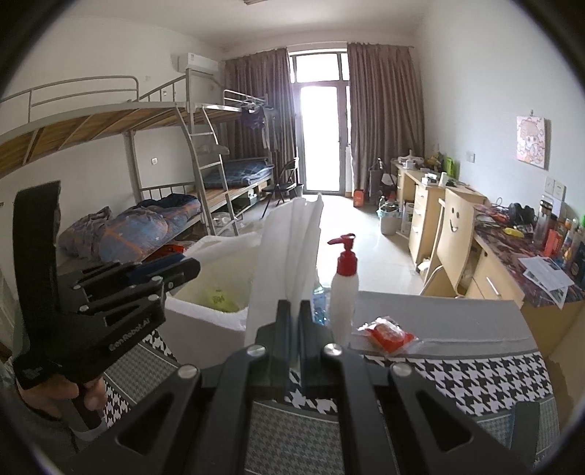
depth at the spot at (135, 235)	1.118 meters
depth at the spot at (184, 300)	0.309 meters
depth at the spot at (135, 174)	2.013 meters
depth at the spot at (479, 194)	1.295 meters
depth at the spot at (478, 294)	0.671 meters
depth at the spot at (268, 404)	0.260 meters
